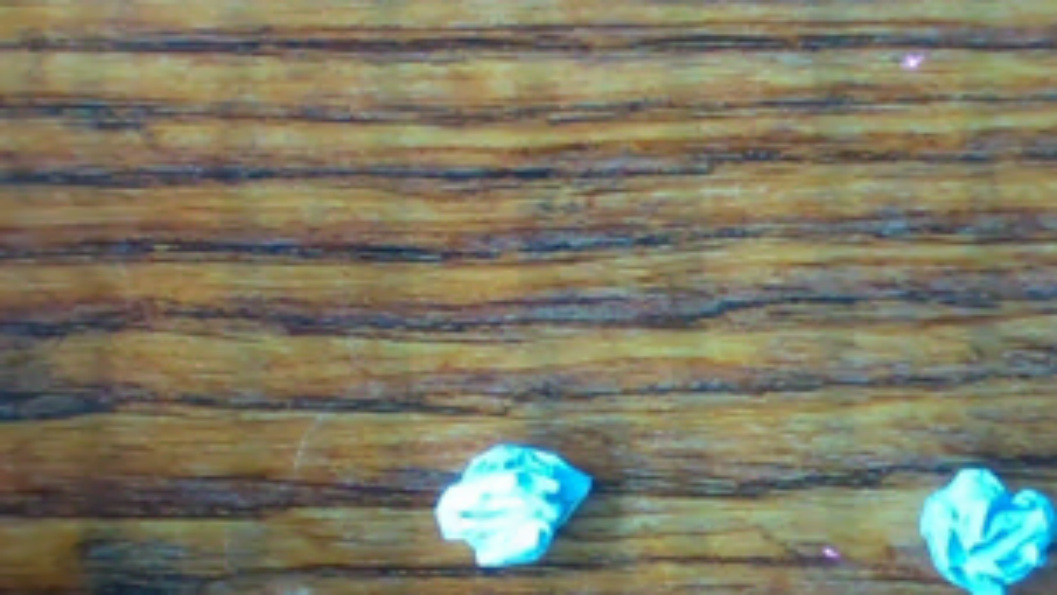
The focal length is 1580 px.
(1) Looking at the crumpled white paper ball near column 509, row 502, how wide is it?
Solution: Around 2.8 cm.
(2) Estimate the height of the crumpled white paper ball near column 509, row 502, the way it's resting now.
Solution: Around 2.2 cm.
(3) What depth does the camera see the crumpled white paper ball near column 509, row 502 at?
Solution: Around 40.0 cm.
